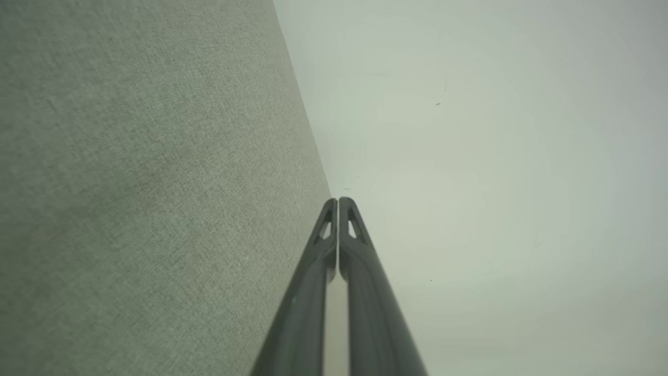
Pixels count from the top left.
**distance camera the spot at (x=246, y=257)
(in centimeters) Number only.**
21.6

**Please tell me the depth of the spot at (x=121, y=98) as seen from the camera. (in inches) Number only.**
5.3

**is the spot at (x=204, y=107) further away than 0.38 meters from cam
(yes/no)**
No.

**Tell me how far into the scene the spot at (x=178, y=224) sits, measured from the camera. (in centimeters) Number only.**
16.0

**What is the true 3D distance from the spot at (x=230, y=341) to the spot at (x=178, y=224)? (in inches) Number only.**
3.9

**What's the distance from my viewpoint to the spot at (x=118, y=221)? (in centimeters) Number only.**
12.8

